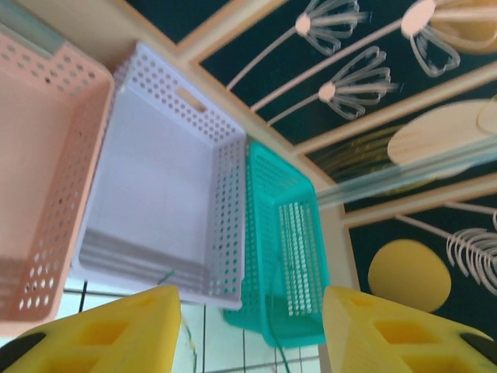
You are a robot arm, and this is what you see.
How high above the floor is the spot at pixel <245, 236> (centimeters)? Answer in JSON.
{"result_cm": 7.1}
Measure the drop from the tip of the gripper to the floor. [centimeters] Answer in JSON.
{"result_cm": 31.6}
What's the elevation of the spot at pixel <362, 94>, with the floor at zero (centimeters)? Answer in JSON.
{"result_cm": 28.7}
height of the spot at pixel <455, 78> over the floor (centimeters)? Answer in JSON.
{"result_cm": 43.0}
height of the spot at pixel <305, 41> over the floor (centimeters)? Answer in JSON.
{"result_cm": 25.9}
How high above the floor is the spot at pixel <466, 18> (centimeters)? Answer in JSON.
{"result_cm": 45.7}
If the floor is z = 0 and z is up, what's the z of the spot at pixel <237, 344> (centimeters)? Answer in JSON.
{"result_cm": 0.0}
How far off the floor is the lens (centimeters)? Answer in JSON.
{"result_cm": 37.5}
